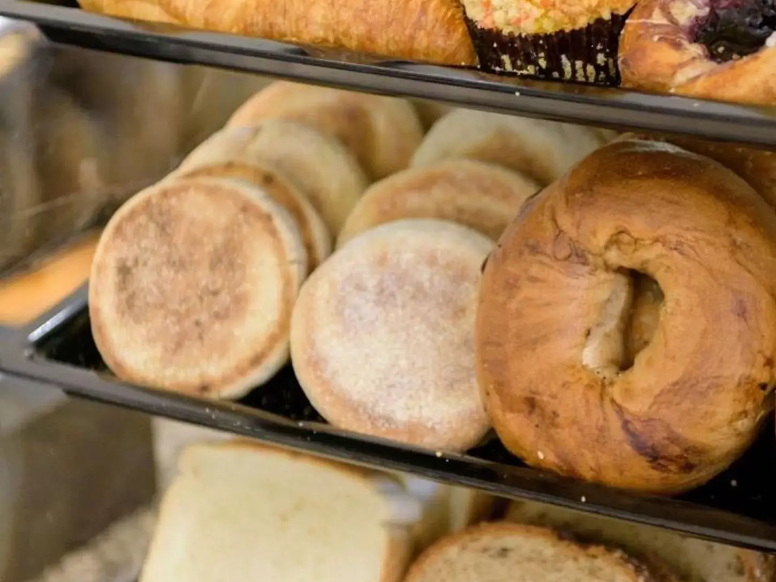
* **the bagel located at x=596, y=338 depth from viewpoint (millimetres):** 973
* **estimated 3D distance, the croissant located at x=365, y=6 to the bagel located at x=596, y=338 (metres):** 0.14
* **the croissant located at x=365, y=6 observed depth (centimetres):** 96
